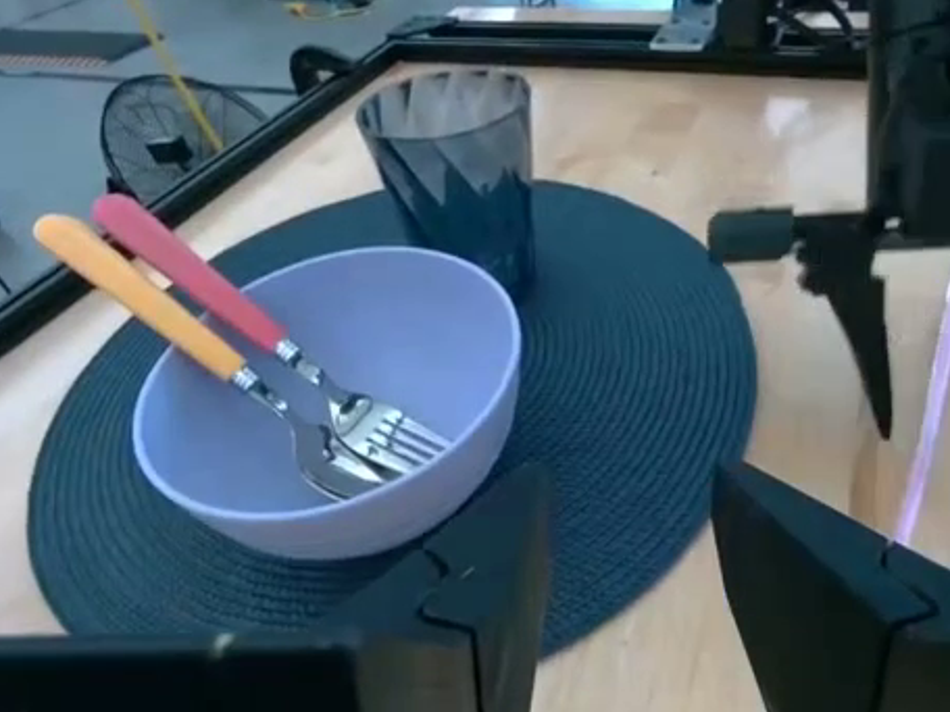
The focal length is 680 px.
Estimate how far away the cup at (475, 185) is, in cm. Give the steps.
Actual span ≈ 7.4 cm
Edges: (384, 185), (530, 185)
Apparent span = 530 − 384 = 146 px
Distance = focal length × actual span / apparent span = 680 × 7.4 / 146 = 34.5 cm
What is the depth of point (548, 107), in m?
0.58
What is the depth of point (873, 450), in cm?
29.1
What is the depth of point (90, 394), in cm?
36.2
